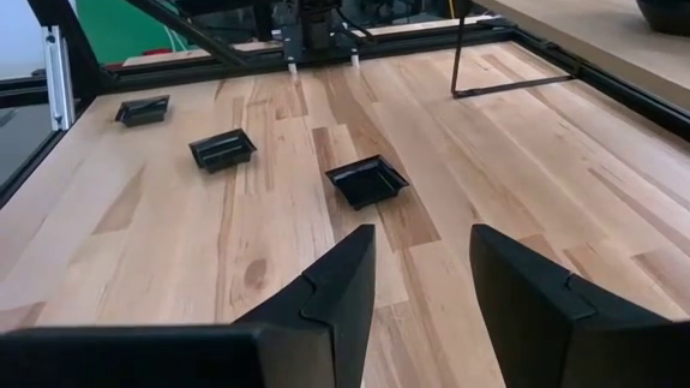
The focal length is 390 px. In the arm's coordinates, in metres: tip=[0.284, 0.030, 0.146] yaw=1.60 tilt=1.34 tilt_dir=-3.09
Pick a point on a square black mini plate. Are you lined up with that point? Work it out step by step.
Square black mini plate: at (366, 179)
Where the gripper would land if it went straight down: below the image
Error right in the image ≈ -0.049 m
Error up in the image ≈ 0.234 m
Image right, in the arm's axes = (cos(yaw), sin(yaw)) = (cos(1.60), sin(1.60)) = (-0.029, 1.000)
Image up, in the arm's axes = (-sin(yaw), cos(yaw)) = (-1.000, -0.029)
Move = error right × image right + error up × image up = -0.049 × (-0.029, 1.000) + 0.234 × (-1.000, -0.029) = (-0.233, -0.056) m
Target = tip + move = (0.284, 0.030) + (-0.233, -0.056) = (0.051, -0.026) m
Length of the move = √((-0.233)² + (-0.056)²) = 0.240 m
Lined up (within 0.02 m)? 0.240 ≥ 0.02, so no
